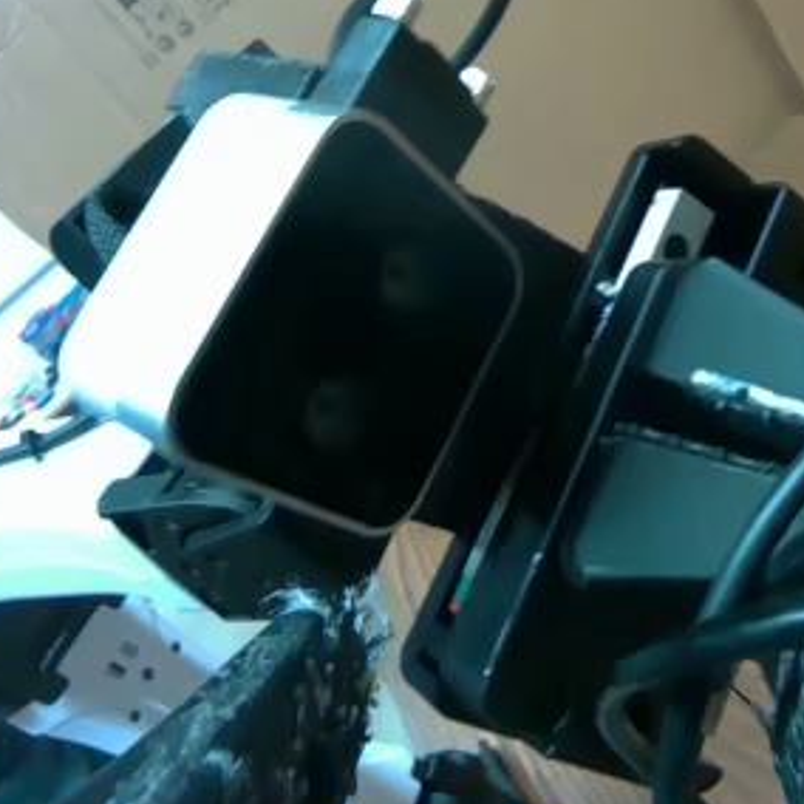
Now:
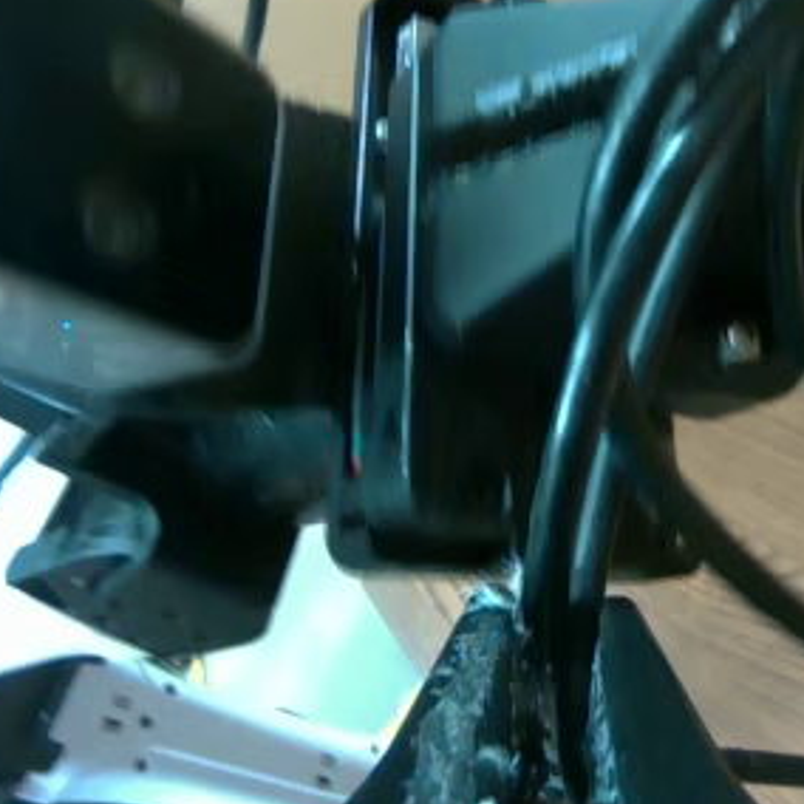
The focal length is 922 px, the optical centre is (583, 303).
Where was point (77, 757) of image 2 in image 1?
[77, 695]
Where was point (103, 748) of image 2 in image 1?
[102, 691]
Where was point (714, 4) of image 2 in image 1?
moved
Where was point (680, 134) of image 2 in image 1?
moved
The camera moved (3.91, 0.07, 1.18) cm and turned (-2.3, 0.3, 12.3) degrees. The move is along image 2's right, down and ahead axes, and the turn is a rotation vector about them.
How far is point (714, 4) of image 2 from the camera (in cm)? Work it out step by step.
In image 1: it moved, so can't triangulate
Estimated depth ≈ 8.8 cm
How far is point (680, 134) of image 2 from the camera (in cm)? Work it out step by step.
In image 1: it moved, so can't triangulate
Estimated depth ≈ 9.2 cm
